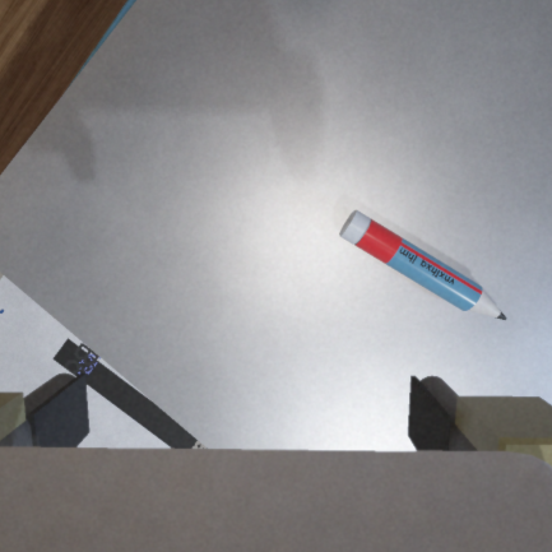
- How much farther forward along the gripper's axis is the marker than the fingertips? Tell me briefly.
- About 100 millimeters along the axis.
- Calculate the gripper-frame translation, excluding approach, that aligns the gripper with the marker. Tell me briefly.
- Shift 85 millimeters right and 34 millimeters up.
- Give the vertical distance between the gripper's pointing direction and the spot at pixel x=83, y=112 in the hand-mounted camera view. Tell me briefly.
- Moving 119 millimeters up aligns it.
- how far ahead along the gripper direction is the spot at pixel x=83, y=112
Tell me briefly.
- It's 122 millimeters.
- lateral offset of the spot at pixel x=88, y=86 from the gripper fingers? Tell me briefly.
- Looks like 98 millimeters left.
